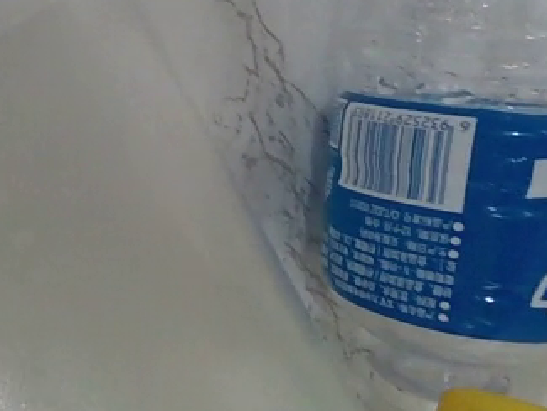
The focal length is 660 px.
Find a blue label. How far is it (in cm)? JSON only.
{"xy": [485, 219], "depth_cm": 12.3}
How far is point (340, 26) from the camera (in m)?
0.165
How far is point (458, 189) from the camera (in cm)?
12.4
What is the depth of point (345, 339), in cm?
19.1
